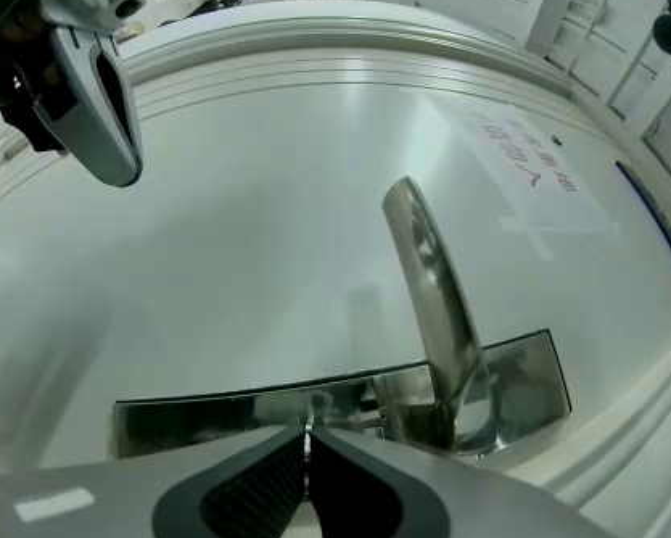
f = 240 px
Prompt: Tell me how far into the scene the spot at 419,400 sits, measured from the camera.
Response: Roughly 13.0 centimeters.

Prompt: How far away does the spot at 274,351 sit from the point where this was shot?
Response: Depth: 14.7 centimeters.

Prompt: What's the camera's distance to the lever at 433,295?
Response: Around 10.2 centimeters.

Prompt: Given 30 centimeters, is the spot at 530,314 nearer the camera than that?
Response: Yes

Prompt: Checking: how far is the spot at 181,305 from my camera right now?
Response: Estimated at 15.9 centimeters.

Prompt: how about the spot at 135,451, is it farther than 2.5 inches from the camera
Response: Yes

